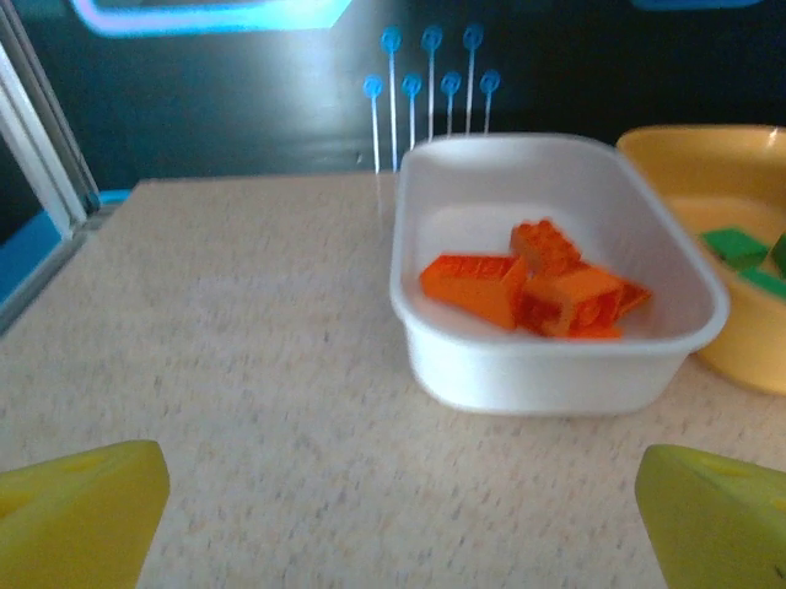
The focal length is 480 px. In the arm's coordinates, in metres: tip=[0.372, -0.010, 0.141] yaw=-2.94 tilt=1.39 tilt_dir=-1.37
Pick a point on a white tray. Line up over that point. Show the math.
White tray: pixel (552, 355)
Spot straight below the gripper: below the picture
Error right in the picture ≈ 0.063 m
Error up in the picture ≈ 0.094 m
Picture right, in the arm's axes = (cos(yaw), sin(yaw)) = (cos(-2.94), sin(-2.94)) = (-0.980, -0.200)
Picture up, in the arm's axes = (-sin(yaw), cos(yaw)) = (0.200, -0.980)
Move = error right × picture right + error up × picture up = 0.063 × (-0.980, -0.200) + 0.094 × (0.200, -0.980) = (-0.043, -0.105) m
New position = tip + move = (0.372, -0.010) + (-0.043, -0.105) = (0.329, -0.115) m
Distance to move = √((-0.043)² + (-0.105)²) = 0.113 m
Lined up to begin with (within 0.02 m)? 0.113 ≥ 0.02, so no
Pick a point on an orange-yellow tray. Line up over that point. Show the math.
Orange-yellow tray: pixel (725, 166)
Spot straight below the gripper: below the picture
Error right in the picture ≈ 0.272 m
Error up in the picture ≈ 0.336 m
Picture right, in the arm's axes = (cos(yaw), sin(yaw)) = (cos(-2.94), sin(-2.94)) = (-0.980, -0.200)
Picture up, in the arm's axes = (-sin(yaw), cos(yaw)) = (0.200, -0.980)
Move = error right × picture right + error up × picture up = 0.272 × (-0.980, -0.200) + 0.336 × (0.200, -0.980) = (-0.199, -0.384) m
New position = tip + move = (0.372, -0.010) + (-0.199, -0.384) = (0.173, -0.394) m
Distance to move = √((-0.199)² + (-0.384)²) = 0.433 m
Lined up to begin with (within 0.02 m)? 0.433 ≥ 0.02, so no
